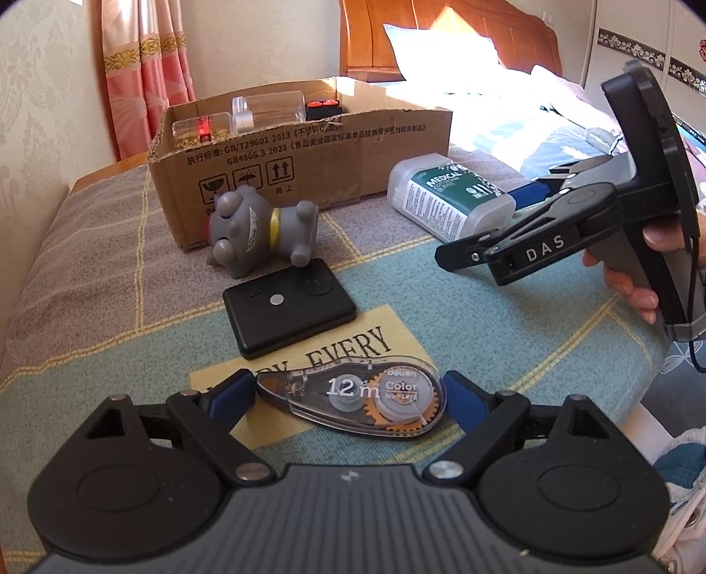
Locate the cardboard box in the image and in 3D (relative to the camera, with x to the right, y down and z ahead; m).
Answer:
[308,154], at (-0.029, -0.103, 0.224)

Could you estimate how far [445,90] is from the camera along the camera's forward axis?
120.3cm

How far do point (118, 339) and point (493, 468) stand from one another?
210 millimetres

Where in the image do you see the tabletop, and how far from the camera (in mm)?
(507, 353), 171 mm

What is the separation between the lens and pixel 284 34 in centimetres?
108.9

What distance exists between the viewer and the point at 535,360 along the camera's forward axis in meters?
0.17

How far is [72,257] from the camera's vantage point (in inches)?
8.48

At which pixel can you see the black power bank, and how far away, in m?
(289, 306), 0.183 m

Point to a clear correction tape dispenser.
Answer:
(353, 397)

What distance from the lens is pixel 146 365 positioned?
160 millimetres

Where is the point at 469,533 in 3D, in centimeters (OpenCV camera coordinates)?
(2.0, 4.0, 4.2)

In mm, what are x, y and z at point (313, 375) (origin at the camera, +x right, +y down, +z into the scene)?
(-16, 36, 146)

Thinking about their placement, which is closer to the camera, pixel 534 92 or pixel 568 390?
pixel 568 390

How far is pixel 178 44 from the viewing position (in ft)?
2.36

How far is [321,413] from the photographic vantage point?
0.446 feet

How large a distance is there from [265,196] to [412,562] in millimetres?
235

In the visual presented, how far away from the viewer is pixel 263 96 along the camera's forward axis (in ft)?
1.16

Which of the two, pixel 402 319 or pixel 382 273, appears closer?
pixel 402 319

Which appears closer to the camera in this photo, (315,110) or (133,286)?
(133,286)

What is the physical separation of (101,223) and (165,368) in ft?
0.67

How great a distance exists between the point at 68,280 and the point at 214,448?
238 millimetres
